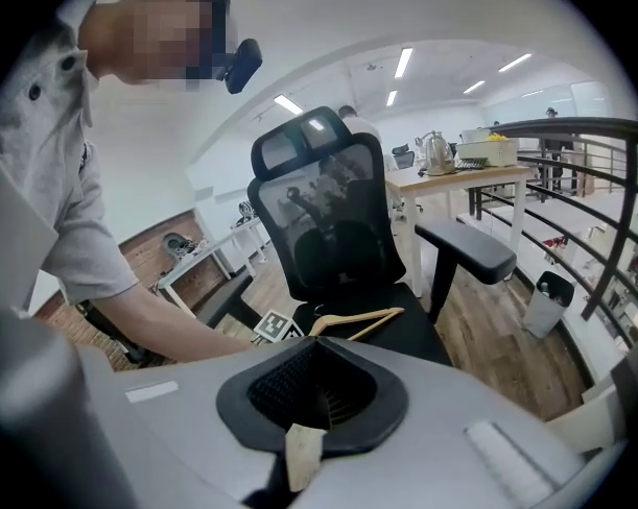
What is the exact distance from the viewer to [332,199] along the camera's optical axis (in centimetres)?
53.7

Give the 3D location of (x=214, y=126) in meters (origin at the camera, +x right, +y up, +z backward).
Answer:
(-1.389, 1.729, -1.554)

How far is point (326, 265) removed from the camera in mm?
608

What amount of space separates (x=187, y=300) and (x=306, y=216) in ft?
8.49

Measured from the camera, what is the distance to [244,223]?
2.88 m

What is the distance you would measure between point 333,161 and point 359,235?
0.27 metres

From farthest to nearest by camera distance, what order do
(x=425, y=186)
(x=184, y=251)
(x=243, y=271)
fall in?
(x=243, y=271)
(x=184, y=251)
(x=425, y=186)

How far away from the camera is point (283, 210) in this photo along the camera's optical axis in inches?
22.92

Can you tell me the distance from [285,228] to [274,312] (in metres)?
0.34

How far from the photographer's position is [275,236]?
24.22 inches

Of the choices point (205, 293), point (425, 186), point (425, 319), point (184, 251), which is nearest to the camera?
point (425, 319)

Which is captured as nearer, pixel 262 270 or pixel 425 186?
pixel 425 186

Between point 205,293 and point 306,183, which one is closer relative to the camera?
point 306,183

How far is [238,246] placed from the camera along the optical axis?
90.30 inches

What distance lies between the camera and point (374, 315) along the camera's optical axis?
1.558 ft

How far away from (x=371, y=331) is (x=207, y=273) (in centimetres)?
286.8

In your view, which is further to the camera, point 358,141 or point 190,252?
point 190,252

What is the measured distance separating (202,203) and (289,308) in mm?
2397

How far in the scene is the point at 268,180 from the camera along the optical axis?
0.55 m

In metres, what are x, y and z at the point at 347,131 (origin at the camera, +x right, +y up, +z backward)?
(0.090, 0.391, -0.429)

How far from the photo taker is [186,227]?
2.17 metres

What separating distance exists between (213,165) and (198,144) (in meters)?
0.92

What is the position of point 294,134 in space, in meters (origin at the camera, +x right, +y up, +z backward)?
(-0.082, 0.418, -0.470)
